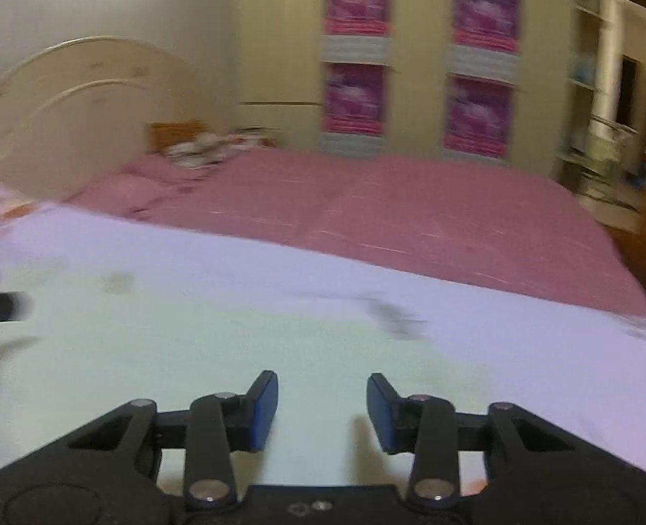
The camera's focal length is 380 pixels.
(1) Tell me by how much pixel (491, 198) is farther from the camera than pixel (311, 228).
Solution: 0.9ft
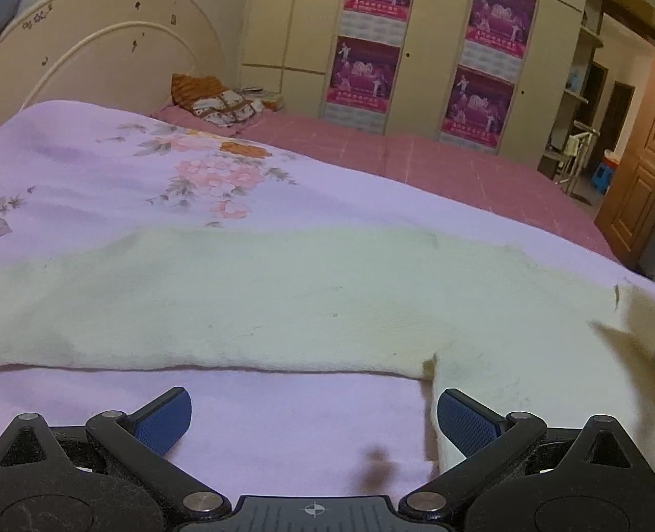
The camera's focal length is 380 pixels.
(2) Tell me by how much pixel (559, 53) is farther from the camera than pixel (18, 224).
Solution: 5.2ft
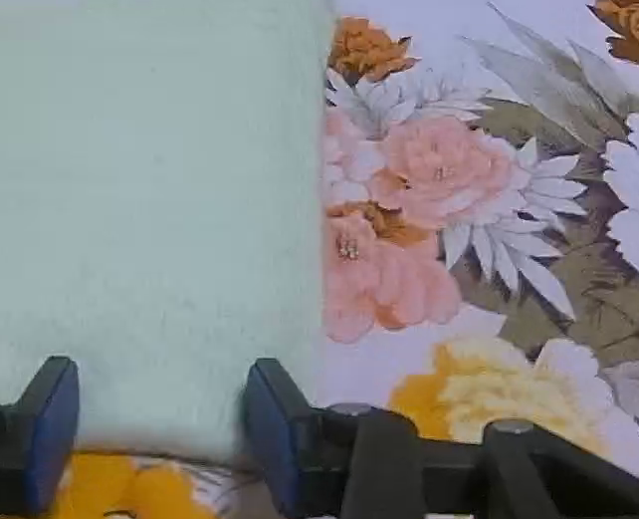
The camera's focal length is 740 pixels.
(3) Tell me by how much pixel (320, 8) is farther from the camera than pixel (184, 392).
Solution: 0.4ft
